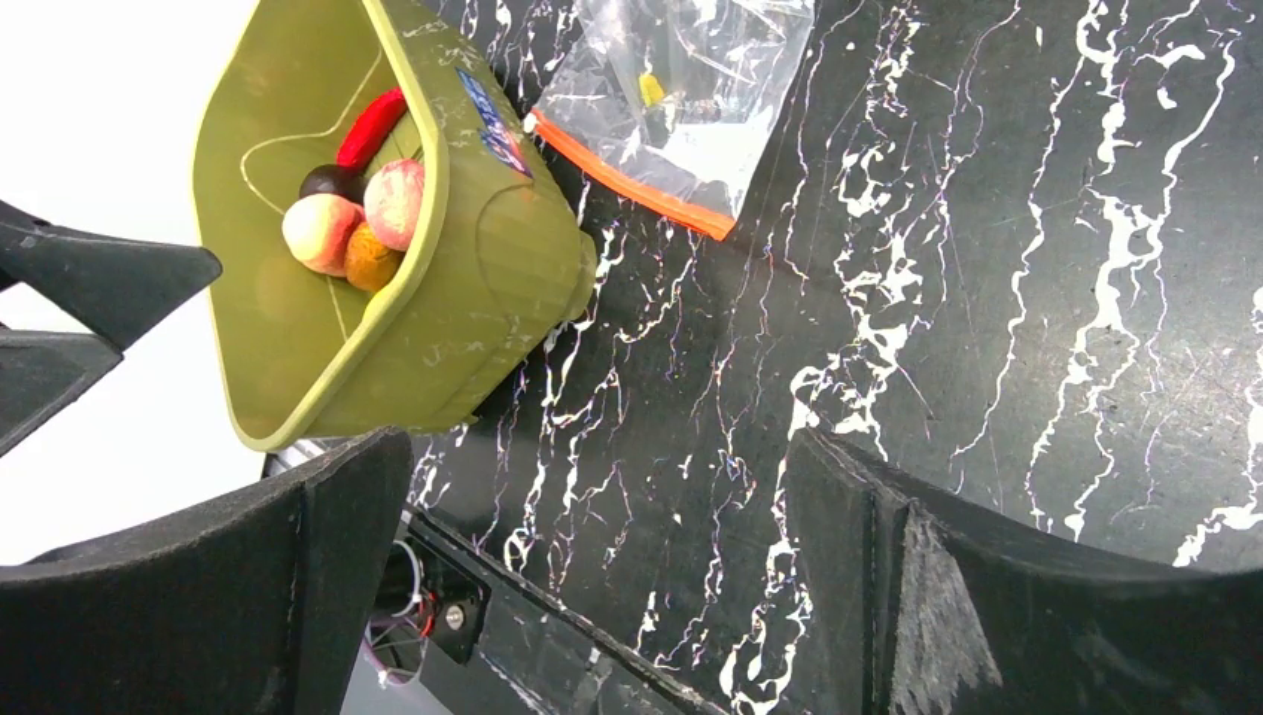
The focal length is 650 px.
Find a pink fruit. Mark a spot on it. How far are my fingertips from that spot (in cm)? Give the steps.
Where the fingertips would meet: at (596, 438), depth ≈ 14.9 cm
Pink fruit: at (396, 185), depth ≈ 52.0 cm
Forward = object depth - fingertip depth = 52.0 - 14.9 = 37.1 cm
Right of the fingertips ≈ -18.2 cm
Down from the fingertips ≈ -16.2 cm
Total distance = √(forward² + right² + down²) = √(37.1² + (-18.2)² + (-16.2)²) = 44.4 cm
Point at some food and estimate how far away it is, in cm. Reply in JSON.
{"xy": [374, 261], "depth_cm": 57.4}
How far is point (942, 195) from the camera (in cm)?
35.0
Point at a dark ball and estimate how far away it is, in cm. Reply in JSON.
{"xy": [331, 179], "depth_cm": 63.0}
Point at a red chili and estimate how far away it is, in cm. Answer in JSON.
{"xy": [383, 112], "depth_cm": 63.6}
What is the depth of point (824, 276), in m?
0.384
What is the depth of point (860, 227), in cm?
37.5
